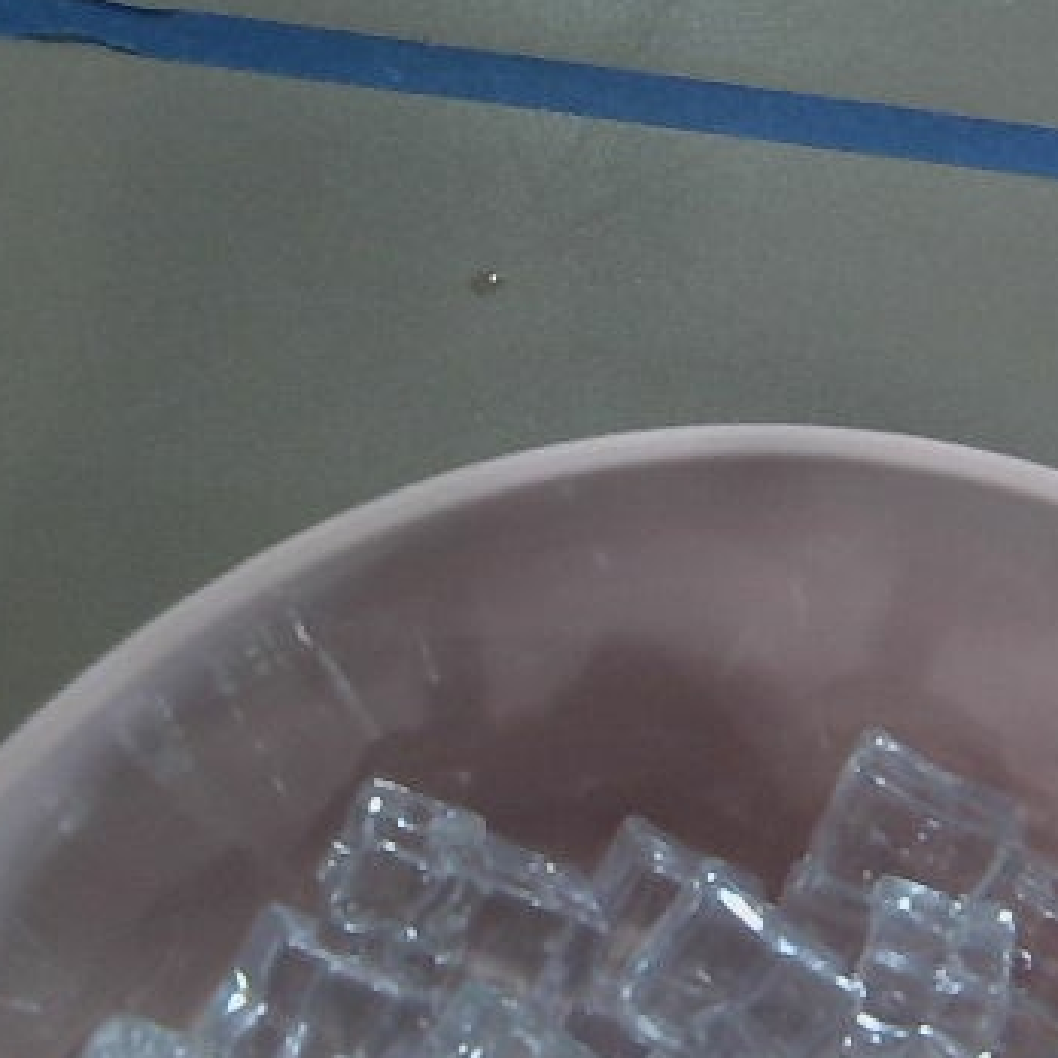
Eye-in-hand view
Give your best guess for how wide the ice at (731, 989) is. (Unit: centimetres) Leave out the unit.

2.6

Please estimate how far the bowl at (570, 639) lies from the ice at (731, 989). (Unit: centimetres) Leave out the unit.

5.4

